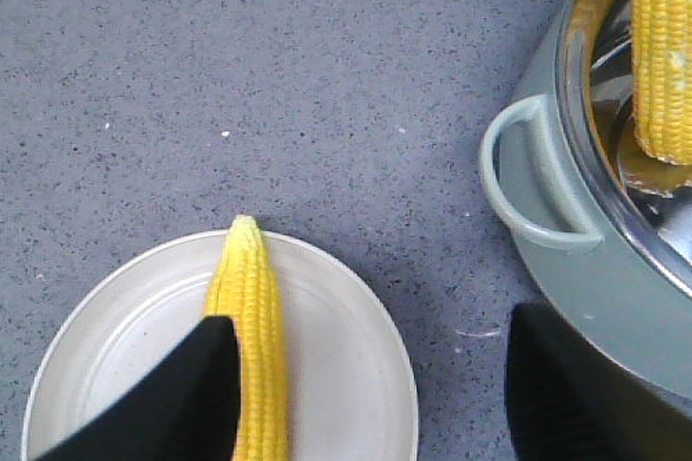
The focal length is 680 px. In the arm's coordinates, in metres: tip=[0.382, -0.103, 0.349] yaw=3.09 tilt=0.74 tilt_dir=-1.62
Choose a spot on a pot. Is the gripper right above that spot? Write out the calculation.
Pot: at (689, 273)
Spot straight below the gripper: (359, 415)
Error right in the picture ~ 0.129 m
Error up in the picture ~ 0.049 m
Picture right, in the arm's axes = (cos(yaw), sin(yaw)) = (cos(3.09), sin(3.09)) = (-0.999, 0.052)
Picture up, in the arm's axes = (-sin(yaw), cos(yaw)) = (-0.052, -0.999)
Move = error right * picture right + error up * picture up = 0.129 * (-0.999, 0.052) + 0.049 * (-0.052, -0.999) = (-0.131, -0.042) m
Target = tip + move = (0.382, -0.103) + (-0.131, -0.042) = (0.251, -0.145) m
Distance to move = sqrt((-0.131)**2 + (-0.042)**2) = 0.138 m
Lined up (within 0.02 m)? 0.138 >= 0.02, so no
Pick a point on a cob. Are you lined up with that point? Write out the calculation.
Cob: at (687, 14)
Spot straight below the gripper: (359, 415)
Error right in the picture ~ 0.144 m
Error up in the picture ~ 0.166 m
Picture right, in the arm's axes = (cos(yaw), sin(yaw)) = (cos(3.09), sin(3.09)) = (-0.999, 0.052)
Picture up, in the arm's axes = (-sin(yaw), cos(yaw)) = (-0.052, -0.999)
Move = error right * picture right + error up * picture up = 0.144 * (-0.999, 0.052) + 0.166 * (-0.052, -0.999) = (-0.152, -0.158) m
Target = tip + move = (0.382, -0.103) + (-0.152, -0.158) = (0.230, -0.261) m
Distance to move = sqrt((-0.152)**2 + (-0.158)**2) = 0.219 m
Lined up (within 0.02 m)? 0.219 >= 0.02, so no
